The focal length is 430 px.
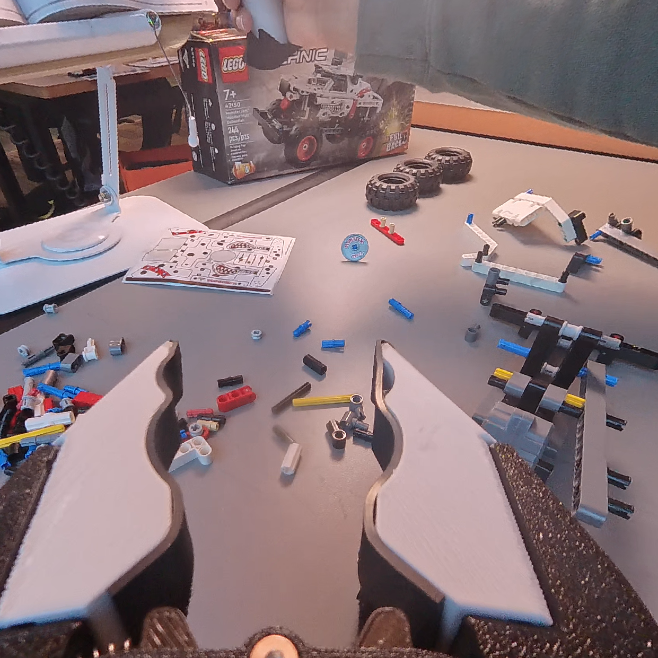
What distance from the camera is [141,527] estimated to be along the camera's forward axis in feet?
0.22

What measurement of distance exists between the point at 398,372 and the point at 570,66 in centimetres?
29.6

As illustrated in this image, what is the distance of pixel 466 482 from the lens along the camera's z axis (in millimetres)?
83

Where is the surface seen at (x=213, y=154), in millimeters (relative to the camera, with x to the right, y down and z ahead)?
(-147, -207, 551)

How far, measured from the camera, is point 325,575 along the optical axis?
17.0cm

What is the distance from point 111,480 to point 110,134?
17.39 inches

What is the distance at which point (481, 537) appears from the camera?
0.07 meters

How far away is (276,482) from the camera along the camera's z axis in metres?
0.21

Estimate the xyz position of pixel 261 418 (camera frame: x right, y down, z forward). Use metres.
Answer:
(-0.041, 0.054, 0.242)

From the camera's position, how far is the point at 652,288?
0.37m

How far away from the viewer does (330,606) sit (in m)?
0.16

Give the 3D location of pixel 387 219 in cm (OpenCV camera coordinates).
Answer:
(5.6, -10.7, 47.7)

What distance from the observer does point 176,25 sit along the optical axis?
0.41 m

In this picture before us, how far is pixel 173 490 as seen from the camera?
7.5cm
